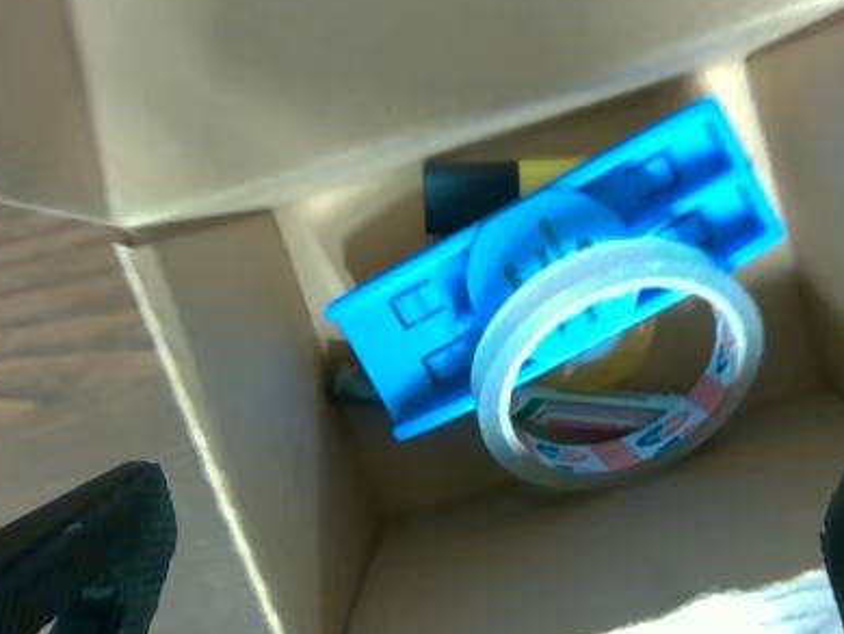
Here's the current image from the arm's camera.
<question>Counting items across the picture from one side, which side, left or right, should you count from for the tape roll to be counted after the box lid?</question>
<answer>left</answer>
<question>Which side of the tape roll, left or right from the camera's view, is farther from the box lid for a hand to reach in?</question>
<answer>right</answer>
